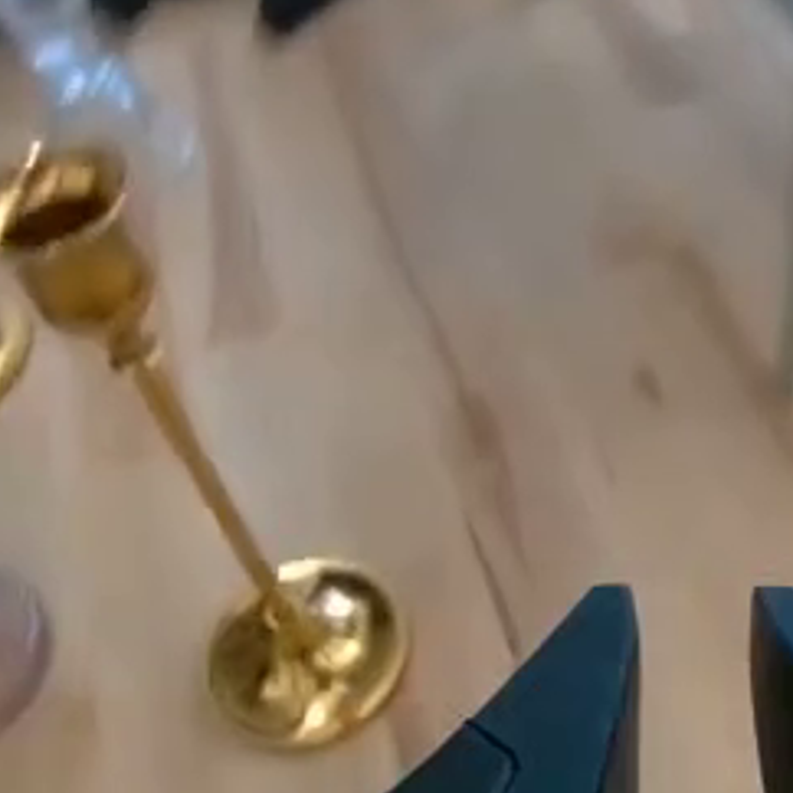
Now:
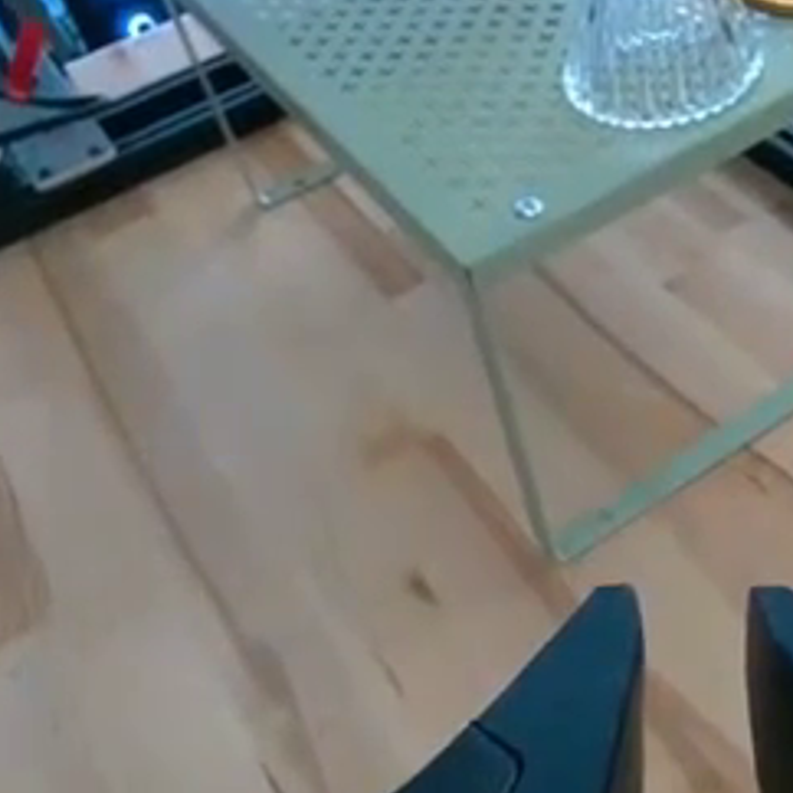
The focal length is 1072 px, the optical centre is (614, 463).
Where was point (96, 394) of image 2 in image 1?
[349, 133]
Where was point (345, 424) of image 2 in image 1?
[595, 215]
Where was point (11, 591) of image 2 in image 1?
[241, 297]
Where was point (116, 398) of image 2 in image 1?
[367, 140]
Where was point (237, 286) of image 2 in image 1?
[504, 60]
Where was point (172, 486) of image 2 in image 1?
[411, 235]
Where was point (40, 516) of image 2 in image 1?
[279, 234]
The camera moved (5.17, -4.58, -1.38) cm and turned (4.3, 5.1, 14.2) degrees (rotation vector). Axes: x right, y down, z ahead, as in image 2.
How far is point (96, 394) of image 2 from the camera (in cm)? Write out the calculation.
In image 1: (349, 133)
Lens distortion: small
Corrected for the turn = (349, 133) rotated by (-4.3, -5.1, -14.2) degrees = (187, 297)
Shift in y = 297 - 394 = -97 px
Pixels from centre = 297 - 463 = -166 px
Depth = (focal length · move down - pixels from centre · move ahead) / shift = (1072 · (-4.58) - (-166) · (-1.38)) / (-97) = (-4909.76 - 229.08) / (-97) = -5138.84 / (-97) = 53.0 cm
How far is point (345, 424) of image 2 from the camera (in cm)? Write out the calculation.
In image 1: (595, 215)
Lens distortion: small
Corrected for the turn = (595, 215) rotated by (-4.3, -5.1, -14.2) degrees = (451, 320)
Shift in x = 451 - 345 = 106 px
Pixels from centre = 451 - 614 = -163 px
Depth = (focal length · move right - pixels from centre · move ahead) / shift = (1072 · 5.17 - (-163) · (-1.38)) / 106 = (5542.24 - 224.94) / 106 = 5317.3 / 106 = 50.2 cm
